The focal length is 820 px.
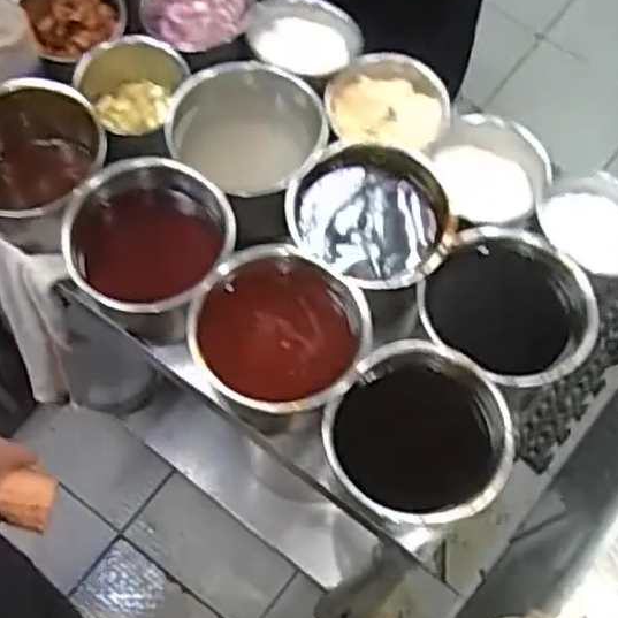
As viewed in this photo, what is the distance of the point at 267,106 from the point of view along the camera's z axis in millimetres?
872

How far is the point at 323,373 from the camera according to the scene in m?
0.758

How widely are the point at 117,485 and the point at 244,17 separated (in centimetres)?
94.8

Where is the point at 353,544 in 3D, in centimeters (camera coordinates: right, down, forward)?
(6.8, 38.1, 128.5)

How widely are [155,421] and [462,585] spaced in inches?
26.14

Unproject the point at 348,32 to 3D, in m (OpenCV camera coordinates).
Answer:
(0.037, -0.298, 0.951)

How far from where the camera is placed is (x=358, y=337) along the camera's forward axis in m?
0.753

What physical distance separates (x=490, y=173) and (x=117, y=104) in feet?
1.376

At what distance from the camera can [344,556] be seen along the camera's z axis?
1270 millimetres

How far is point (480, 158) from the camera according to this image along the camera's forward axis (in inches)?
34.95

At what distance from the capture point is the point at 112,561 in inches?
58.83

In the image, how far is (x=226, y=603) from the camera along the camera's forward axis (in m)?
1.485

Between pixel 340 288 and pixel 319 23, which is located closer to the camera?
pixel 340 288

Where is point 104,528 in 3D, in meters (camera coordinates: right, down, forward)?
(-0.399, 0.428, 1.514)

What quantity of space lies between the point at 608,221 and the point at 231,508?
76.5 centimetres

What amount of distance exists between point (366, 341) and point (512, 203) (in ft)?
0.760

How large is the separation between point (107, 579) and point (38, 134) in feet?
3.038

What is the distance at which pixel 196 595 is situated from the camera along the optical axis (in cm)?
148.3

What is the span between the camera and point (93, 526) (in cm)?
151.2
